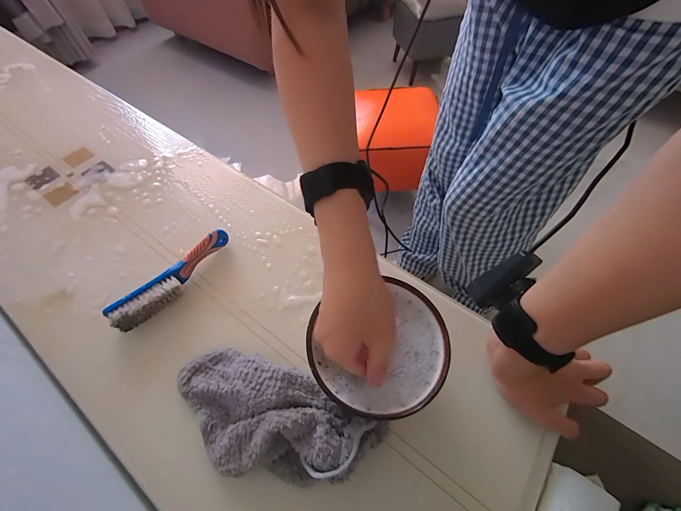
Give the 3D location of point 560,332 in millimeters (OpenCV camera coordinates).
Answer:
(166, 58, 227)

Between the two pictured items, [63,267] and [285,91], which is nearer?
[285,91]

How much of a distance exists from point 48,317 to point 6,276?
4.07 inches

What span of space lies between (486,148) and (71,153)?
26.61 inches

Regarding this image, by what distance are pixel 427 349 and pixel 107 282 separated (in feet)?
1.296

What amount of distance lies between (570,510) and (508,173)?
37.1cm

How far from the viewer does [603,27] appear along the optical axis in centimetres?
29.2

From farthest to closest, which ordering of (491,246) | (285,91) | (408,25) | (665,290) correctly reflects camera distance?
1. (408,25)
2. (491,246)
3. (285,91)
4. (665,290)

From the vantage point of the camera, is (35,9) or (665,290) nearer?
(665,290)

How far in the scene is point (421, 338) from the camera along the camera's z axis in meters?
0.290

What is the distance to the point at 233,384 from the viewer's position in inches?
11.49

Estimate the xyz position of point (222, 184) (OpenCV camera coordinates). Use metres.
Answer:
(-0.187, -0.113, 0.480)

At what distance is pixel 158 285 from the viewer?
0.349 metres

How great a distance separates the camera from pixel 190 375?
1.046 feet

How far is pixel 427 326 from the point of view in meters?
0.298

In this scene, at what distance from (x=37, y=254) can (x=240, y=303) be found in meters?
0.299

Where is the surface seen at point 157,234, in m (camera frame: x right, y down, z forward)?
(-0.259, -0.030, 0.427)

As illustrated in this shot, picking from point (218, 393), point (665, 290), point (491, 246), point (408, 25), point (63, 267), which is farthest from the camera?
point (408, 25)

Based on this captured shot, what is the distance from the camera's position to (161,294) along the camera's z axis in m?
0.346

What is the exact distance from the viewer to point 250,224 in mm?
432

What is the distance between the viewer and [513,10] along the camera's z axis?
35.9cm

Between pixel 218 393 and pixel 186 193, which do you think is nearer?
pixel 218 393

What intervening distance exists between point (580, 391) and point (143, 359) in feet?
1.526
